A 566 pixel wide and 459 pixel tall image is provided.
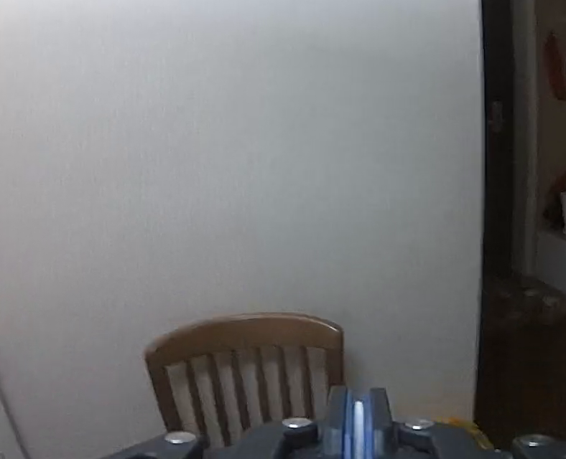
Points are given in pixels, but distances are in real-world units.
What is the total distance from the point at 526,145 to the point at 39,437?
267.7 centimetres

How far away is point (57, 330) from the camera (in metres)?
1.144

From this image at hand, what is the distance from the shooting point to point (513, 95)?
8.914 feet

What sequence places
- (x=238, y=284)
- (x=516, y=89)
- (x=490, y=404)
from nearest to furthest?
1. (x=238, y=284)
2. (x=490, y=404)
3. (x=516, y=89)

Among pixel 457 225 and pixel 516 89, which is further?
pixel 516 89

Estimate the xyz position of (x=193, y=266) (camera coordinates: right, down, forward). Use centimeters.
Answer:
(-19.7, 7.8, 116.3)

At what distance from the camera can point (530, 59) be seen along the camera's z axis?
2.616 m

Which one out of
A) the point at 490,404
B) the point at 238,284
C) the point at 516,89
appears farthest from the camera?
the point at 516,89

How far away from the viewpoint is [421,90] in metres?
1.158

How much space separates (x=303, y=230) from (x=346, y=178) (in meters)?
0.148

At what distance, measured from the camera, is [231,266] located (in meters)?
1.179

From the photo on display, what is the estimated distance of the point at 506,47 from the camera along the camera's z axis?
2663 millimetres

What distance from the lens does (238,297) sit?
1198mm

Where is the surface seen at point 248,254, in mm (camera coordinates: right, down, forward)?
(-77, 55, 1179)

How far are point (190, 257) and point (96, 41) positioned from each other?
0.506m

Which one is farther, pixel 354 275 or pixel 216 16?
pixel 354 275

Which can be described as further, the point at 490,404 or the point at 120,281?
the point at 490,404

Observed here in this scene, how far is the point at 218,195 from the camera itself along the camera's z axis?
1.137 metres

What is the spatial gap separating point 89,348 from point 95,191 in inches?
14.18

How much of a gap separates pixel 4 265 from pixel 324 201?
737 mm

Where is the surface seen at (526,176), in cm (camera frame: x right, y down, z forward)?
(133.4, -31.2, 275.1)

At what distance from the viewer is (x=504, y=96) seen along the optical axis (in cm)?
272.0

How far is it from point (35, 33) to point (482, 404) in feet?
6.280
